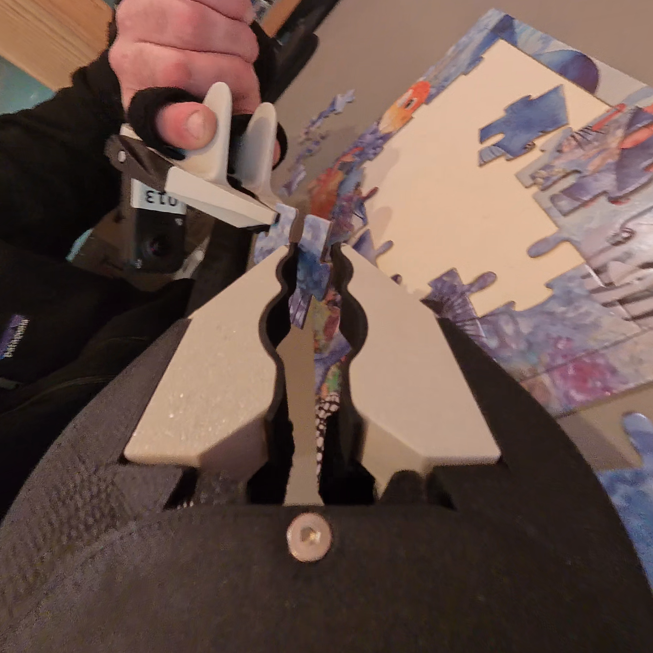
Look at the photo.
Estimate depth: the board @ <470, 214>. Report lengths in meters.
0.202
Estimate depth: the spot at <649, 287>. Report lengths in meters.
0.130
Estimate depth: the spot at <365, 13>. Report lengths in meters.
0.524
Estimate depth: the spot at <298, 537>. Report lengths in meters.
0.054
